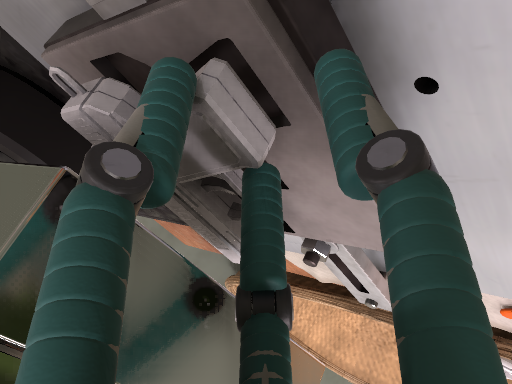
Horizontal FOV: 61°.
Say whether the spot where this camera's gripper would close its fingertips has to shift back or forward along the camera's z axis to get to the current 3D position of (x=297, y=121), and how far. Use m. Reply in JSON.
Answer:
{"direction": "forward", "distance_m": 0.024}

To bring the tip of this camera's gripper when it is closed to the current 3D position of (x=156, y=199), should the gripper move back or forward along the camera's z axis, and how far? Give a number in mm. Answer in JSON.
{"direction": "back", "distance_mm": 33}

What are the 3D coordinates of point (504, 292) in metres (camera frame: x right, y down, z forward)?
(0.144, 0.058, 0.250)

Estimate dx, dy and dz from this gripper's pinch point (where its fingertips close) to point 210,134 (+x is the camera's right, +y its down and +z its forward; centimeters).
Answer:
(-1.5, -0.1, 0.8)

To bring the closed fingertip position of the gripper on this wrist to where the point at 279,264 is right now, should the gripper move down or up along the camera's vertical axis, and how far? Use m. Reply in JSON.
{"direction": "down", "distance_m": 0.038}

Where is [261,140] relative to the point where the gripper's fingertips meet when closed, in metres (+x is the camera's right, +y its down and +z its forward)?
(0.001, 0.000, 0.015)

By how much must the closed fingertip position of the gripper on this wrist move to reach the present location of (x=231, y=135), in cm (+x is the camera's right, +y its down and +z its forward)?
(-0.8, -0.1, 0.7)

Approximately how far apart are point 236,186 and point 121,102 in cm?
5.5

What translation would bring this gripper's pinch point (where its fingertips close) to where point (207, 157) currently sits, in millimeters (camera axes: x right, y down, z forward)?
(-18, 5, 22)

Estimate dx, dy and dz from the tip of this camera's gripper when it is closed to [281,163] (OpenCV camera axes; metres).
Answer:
(0.010, 0.005, 0.056)

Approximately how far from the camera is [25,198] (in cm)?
9.8

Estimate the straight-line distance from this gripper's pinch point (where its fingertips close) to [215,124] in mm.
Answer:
14

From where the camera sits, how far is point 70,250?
0.072m

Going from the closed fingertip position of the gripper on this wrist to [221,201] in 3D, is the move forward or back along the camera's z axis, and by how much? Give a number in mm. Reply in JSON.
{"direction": "forward", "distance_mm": 74}

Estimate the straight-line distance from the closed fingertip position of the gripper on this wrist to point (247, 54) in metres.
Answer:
0.027

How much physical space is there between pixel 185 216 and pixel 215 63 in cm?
9.9

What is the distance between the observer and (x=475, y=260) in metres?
0.234

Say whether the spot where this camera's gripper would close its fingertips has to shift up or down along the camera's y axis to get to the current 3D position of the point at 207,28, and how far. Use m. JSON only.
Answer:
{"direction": "up", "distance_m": 0.033}

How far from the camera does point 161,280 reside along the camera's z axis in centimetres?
11.7

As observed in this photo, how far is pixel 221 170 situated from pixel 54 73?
75 millimetres
